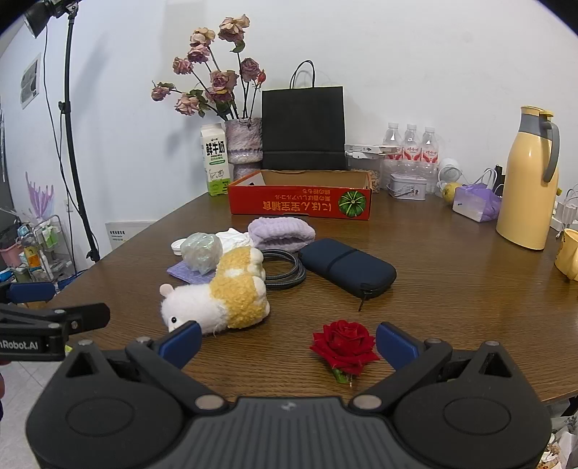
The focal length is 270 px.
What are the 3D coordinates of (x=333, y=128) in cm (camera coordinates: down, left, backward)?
(-37.7, -12.7, -69.7)

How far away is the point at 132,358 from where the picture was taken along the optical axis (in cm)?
7.1

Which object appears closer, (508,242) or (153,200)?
(508,242)

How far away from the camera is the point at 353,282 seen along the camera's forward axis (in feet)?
1.047

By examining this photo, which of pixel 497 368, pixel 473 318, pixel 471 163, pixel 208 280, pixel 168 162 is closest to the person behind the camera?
pixel 497 368

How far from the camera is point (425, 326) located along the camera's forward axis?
267 millimetres

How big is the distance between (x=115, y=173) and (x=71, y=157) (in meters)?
0.437

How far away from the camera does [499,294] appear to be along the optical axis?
0.975 feet

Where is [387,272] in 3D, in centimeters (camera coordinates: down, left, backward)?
(1.6, -12.3, -32.3)

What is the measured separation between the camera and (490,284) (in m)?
0.322

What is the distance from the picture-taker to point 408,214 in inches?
23.49

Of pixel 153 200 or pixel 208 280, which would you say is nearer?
pixel 208 280

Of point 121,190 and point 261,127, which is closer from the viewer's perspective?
point 261,127

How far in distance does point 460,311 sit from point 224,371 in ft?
0.920

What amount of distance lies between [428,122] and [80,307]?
0.955 metres

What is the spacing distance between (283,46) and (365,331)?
917mm

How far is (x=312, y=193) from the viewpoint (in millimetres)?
560

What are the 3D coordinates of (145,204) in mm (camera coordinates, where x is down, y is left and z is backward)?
(-264, 675, -1117)

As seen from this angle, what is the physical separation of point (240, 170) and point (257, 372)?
72.9 cm

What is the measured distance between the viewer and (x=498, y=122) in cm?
62.3

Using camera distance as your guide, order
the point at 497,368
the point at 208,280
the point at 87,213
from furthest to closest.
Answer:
the point at 87,213, the point at 208,280, the point at 497,368

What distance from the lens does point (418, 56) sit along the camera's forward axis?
1.985 ft

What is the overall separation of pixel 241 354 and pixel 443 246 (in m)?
0.399
